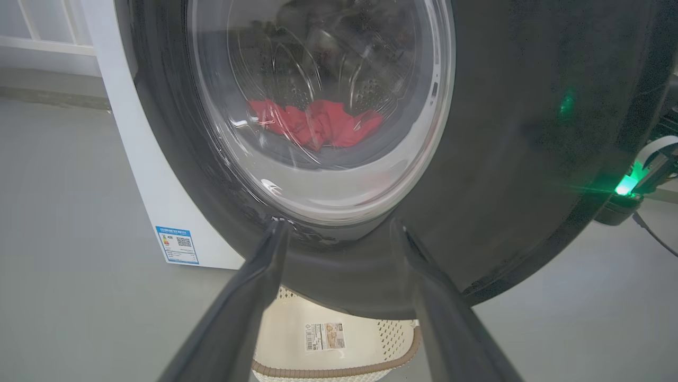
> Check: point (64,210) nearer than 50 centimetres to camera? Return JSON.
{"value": false}
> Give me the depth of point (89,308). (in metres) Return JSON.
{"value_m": 0.489}
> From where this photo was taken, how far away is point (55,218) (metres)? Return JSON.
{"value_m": 0.622}
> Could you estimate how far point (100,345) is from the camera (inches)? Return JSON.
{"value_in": 17.6}
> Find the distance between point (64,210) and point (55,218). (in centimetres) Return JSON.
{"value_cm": 3.2}
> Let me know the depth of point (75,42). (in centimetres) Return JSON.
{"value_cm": 91.5}
